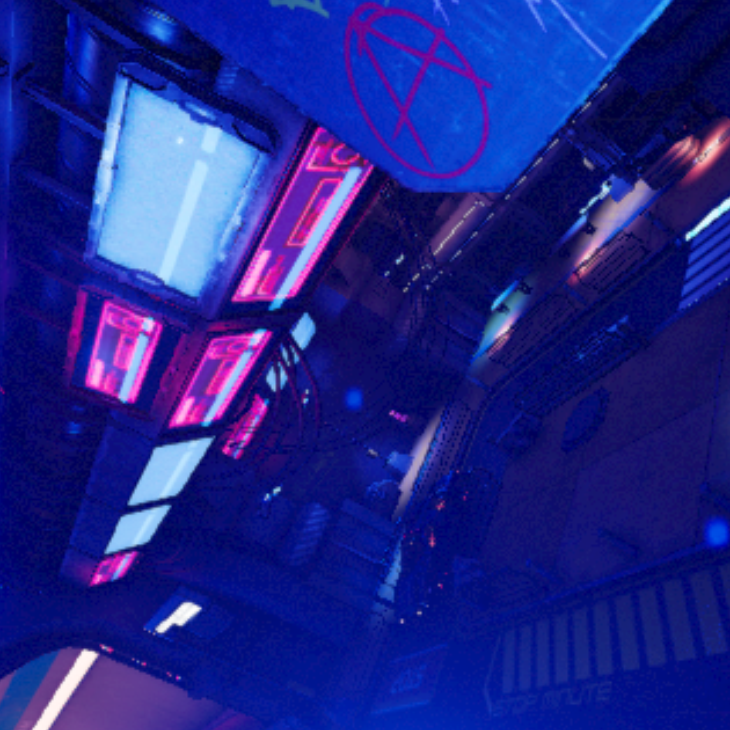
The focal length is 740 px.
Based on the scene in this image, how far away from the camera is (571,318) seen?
2688cm

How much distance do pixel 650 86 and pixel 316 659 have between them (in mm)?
26211

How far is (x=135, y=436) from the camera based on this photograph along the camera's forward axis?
16.3 meters

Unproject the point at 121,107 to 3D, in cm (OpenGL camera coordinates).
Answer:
(-240, 259, -877)

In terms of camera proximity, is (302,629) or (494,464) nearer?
(494,464)

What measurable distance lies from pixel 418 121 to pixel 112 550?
2029cm

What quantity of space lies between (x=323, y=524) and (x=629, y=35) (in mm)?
26469

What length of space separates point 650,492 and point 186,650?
20.2 meters

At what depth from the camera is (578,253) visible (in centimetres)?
3065

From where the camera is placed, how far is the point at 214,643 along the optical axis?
29108 mm

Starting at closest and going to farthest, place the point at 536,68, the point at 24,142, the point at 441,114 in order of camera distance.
the point at 536,68
the point at 441,114
the point at 24,142

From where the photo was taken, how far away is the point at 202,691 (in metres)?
29.4

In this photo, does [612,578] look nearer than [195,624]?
Yes

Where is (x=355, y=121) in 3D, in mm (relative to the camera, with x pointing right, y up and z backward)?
(-6, 2384, -7947)

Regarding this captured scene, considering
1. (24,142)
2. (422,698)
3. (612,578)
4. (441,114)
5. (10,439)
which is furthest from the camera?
(422,698)

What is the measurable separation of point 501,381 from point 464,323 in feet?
25.7

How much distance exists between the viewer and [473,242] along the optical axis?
1400 inches

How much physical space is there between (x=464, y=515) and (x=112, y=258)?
16.7 meters

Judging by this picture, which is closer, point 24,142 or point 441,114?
point 441,114

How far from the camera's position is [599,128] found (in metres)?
29.5

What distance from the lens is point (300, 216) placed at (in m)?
10.4

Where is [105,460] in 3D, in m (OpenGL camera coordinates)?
(-5.61, -2.26, -17.94)

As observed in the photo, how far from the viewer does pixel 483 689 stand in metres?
17.7
